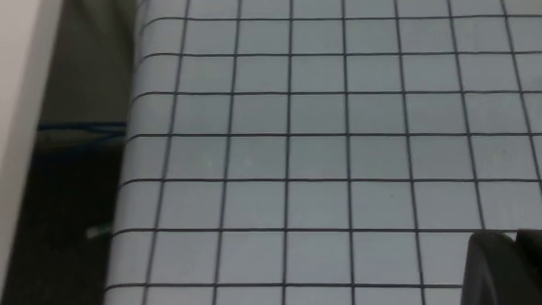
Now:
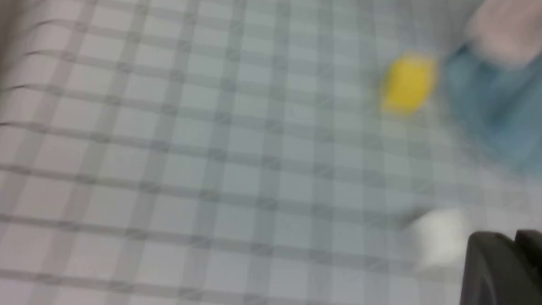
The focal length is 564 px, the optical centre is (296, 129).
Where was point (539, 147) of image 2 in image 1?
out of view
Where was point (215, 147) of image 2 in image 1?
[337, 52]
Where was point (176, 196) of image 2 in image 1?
[307, 104]
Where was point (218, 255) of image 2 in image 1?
[355, 153]
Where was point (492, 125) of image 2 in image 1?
out of view
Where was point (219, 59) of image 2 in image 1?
out of view
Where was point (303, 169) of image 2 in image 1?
[427, 62]
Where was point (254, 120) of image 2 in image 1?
[371, 19]
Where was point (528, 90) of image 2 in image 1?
out of view
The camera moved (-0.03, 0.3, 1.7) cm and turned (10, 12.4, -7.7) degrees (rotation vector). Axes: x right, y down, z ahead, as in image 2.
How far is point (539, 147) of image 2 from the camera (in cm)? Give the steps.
In image 1: out of view, so can't triangulate
Depth by eye ≈ 63.9 cm
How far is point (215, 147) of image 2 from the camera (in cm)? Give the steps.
In image 1: (337, 52)
Lens distortion: small
Corrected for the turn = (337, 52) rotated by (-10, -12.4, 7.7) degrees = (218, 149)
Parallax in x = 218 - 215 = 3 px, too small to triangulate
Depth by eye ≈ 55.3 cm
